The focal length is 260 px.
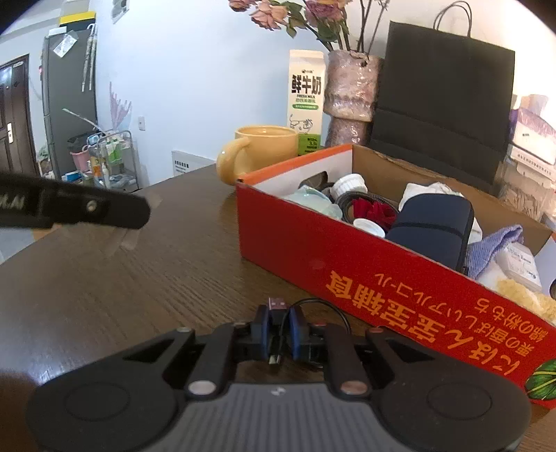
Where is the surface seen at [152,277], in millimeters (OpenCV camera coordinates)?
(-108, 23, 202)

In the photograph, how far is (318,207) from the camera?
0.198 m

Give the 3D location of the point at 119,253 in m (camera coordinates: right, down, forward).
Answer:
(-0.161, 0.002, 0.226)

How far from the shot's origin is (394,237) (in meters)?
0.190

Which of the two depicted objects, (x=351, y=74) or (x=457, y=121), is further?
(x=351, y=74)

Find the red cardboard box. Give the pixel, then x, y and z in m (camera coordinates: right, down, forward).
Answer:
[382,278], at (0.062, 0.016, 0.145)

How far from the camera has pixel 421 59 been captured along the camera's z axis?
12.43 inches

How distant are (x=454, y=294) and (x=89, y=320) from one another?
0.819 ft

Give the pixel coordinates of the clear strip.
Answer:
(125, 238)

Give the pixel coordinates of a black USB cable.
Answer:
[278,305]

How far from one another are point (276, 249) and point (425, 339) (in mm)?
126

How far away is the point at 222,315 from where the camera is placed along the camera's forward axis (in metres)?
0.176

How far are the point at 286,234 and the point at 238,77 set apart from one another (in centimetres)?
79.7

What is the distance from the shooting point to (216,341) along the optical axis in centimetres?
7.9

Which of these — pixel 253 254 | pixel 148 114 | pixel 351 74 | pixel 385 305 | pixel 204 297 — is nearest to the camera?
pixel 385 305

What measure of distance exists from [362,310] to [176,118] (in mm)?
1206

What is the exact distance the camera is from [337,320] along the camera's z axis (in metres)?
0.175

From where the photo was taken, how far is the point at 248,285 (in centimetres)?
20.2

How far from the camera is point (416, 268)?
5.01 inches

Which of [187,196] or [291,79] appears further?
[291,79]
